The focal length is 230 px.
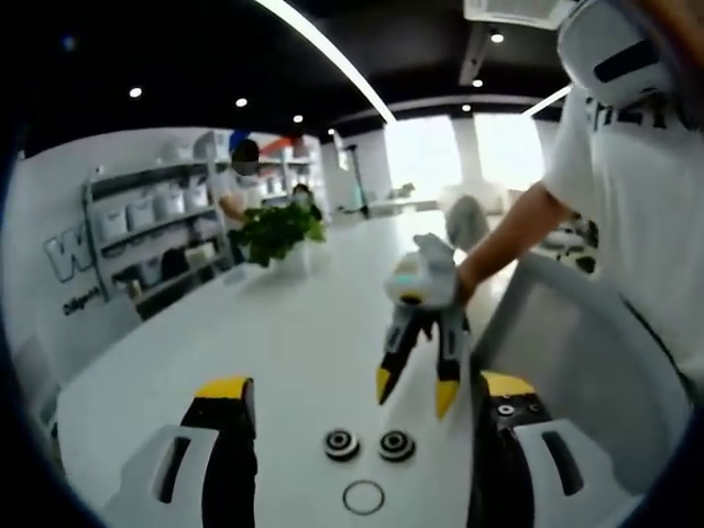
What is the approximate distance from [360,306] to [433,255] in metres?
0.379

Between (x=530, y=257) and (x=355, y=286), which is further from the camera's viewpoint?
(x=355, y=286)

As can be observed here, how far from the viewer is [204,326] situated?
0.601 meters

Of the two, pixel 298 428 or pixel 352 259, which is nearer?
pixel 298 428

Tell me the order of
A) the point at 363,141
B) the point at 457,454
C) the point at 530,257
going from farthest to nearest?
the point at 363,141 → the point at 530,257 → the point at 457,454

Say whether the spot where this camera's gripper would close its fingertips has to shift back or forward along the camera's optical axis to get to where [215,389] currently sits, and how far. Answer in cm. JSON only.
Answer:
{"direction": "back", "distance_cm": 3.3}

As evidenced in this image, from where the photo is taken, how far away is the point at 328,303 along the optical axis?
0.630 m

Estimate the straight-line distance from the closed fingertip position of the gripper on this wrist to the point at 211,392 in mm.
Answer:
79

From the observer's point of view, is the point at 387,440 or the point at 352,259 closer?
the point at 387,440

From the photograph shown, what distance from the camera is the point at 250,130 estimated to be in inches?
117.91

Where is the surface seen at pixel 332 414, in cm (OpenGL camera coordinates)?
(-3.8, -20.1, -28.4)

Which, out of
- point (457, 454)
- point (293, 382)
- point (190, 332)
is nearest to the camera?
point (457, 454)

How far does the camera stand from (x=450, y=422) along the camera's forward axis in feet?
0.765

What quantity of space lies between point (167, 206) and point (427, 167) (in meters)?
4.744

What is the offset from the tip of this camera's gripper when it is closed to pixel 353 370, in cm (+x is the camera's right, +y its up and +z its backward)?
(-1.4, -10.7, -25.1)

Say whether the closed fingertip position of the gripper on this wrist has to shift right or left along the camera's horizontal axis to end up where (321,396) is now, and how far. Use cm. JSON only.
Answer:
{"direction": "left", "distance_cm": 6.2}

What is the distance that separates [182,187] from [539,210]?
10.191 feet

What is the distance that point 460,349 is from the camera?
0.771 feet

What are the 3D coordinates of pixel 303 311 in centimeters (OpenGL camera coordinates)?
(-15.1, -10.9, -60.2)

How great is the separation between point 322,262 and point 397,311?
0.750 m

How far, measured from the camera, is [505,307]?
295 mm

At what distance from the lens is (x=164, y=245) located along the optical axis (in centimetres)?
196.4

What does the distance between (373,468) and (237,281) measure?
1010 mm

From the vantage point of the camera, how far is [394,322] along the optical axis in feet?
0.966

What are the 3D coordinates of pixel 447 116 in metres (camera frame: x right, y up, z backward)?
(1.903, 3.382, -4.059)

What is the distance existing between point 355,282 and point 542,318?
22.34 inches

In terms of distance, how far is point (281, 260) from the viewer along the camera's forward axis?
2.770 feet
